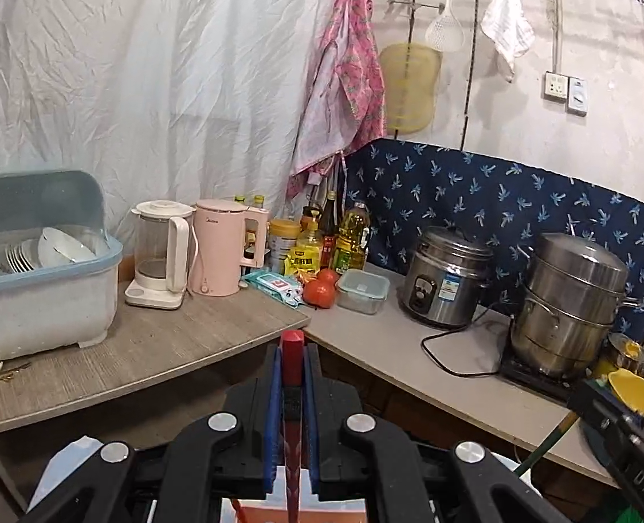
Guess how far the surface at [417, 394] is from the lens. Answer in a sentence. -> The distance between the camera and the surface at [417, 394] comes out to 27.6 inches.
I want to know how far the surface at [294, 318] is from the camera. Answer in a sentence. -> The surface at [294, 318] sits 33.6 inches from the camera.
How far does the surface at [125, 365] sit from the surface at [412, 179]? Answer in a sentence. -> The surface at [412, 179] and the surface at [125, 365] sit about 44.2 inches from each other.
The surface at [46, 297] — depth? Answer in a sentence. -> From the viewpoint of this photo, the surface at [46, 297] is 17.0 inches away.
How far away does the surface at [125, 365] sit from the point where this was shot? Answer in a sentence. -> The camera sees the surface at [125, 365] at a depth of 21.2 inches.
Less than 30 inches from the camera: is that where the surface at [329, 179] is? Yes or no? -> No.
